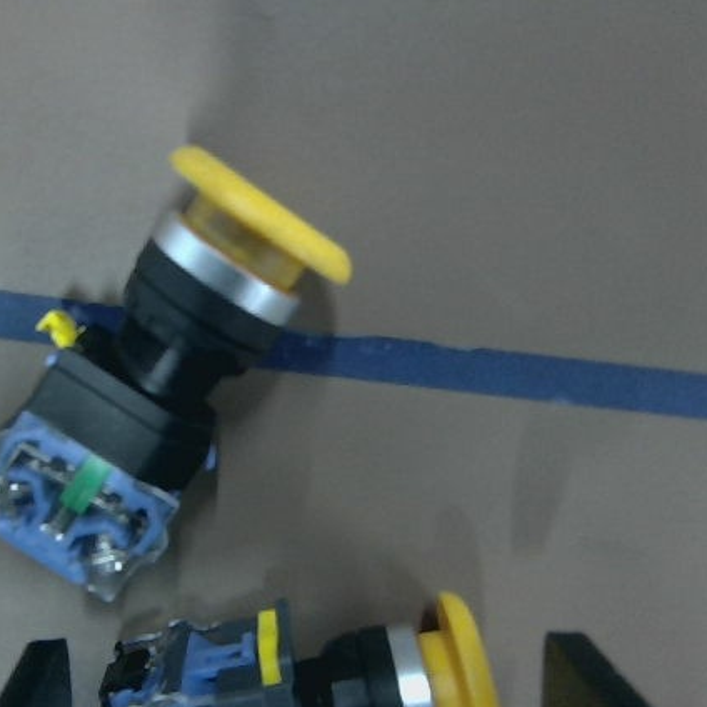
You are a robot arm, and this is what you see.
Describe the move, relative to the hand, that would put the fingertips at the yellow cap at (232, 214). 0.013 m to the left; 0.087 m up; 0.023 m back.
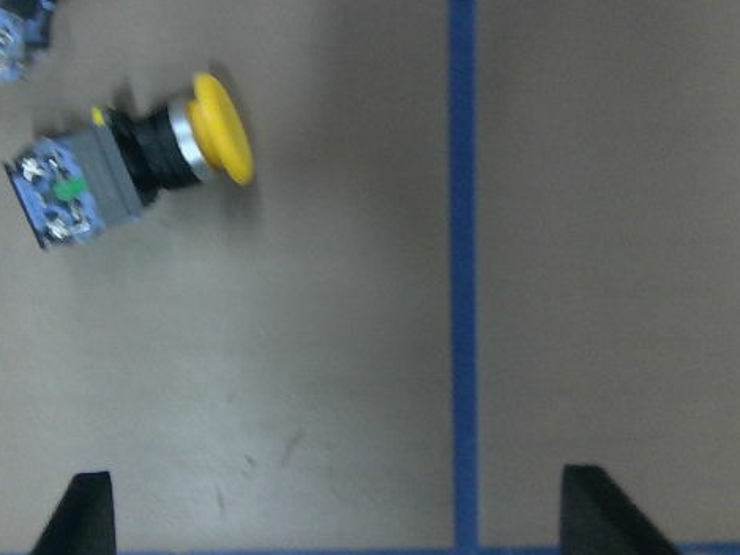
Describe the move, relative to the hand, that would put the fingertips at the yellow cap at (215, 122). 0.033 m to the left; 0.081 m up; 0.092 m forward.
